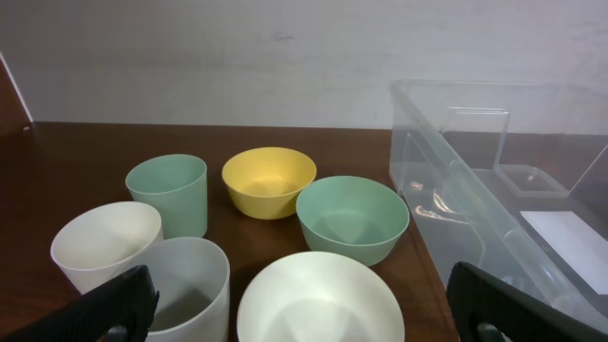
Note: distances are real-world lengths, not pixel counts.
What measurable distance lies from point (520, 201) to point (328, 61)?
14.91 inches

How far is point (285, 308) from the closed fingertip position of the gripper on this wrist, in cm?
18.8

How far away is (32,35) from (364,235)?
0.672 metres

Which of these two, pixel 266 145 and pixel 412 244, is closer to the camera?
pixel 412 244

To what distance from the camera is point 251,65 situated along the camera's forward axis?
1.864ft

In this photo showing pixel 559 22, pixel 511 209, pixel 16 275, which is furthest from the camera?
pixel 559 22

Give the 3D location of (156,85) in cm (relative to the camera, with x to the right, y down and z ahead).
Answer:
(-28.8, -16.6, 59.2)

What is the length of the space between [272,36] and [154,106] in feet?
0.905

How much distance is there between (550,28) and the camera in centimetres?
52.6

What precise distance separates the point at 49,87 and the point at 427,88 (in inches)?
27.30

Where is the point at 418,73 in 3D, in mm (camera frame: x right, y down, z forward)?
(210, -182, 570)

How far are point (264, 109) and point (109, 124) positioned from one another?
32.2cm

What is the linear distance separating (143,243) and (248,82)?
377 millimetres

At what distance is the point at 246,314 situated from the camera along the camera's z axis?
22.9 centimetres

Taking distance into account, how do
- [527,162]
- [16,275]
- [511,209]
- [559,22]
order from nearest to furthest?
[16,275] < [511,209] < [527,162] < [559,22]

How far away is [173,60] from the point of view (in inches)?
22.30

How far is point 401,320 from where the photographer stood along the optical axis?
0.727ft

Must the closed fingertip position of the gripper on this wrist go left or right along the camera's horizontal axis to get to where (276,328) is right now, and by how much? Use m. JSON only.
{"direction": "left", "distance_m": 0.023}

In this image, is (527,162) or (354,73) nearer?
(527,162)

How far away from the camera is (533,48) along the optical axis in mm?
543

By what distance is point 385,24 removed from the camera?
1.734 feet

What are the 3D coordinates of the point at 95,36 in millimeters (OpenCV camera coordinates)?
(-378, -244, 549)

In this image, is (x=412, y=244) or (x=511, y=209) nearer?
(x=412, y=244)

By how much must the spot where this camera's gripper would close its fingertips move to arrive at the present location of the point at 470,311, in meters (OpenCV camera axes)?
(0.046, 0.005, -0.011)

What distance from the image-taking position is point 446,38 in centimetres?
53.7

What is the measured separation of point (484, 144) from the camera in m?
0.474

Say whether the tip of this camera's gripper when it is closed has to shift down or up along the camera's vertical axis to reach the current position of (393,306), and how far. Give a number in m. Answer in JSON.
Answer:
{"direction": "down", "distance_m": 0.069}
